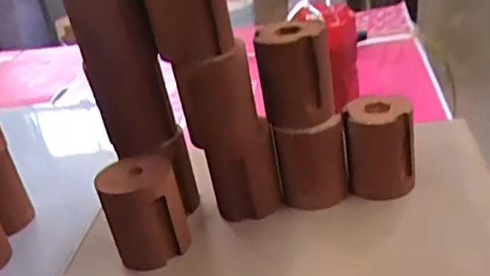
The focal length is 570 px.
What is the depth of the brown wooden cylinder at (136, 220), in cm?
62.0
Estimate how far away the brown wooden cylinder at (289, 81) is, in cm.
65.4
